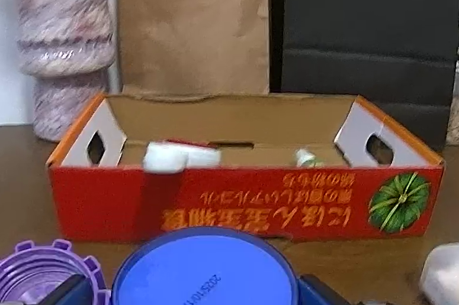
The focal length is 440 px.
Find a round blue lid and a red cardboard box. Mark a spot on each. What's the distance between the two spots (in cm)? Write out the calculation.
Round blue lid: pixel (202, 298), depth: about 14.1 cm
Red cardboard box: pixel (376, 184), depth: about 33.4 cm
Gap in the image plane: about 14.7 cm
Depth gap = 33.4 - 14.1 = 19.3 cm
Total distance = sqrt(gap in the image plane^2 + depth gap^2) = sqrt(14.7^2 + 19.3^2) = 24.3 cm
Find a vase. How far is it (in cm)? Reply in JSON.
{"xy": [64, 42], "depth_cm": 50.6}
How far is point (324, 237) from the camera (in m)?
0.36
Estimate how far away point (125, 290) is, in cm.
14.5
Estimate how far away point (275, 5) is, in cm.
54.8
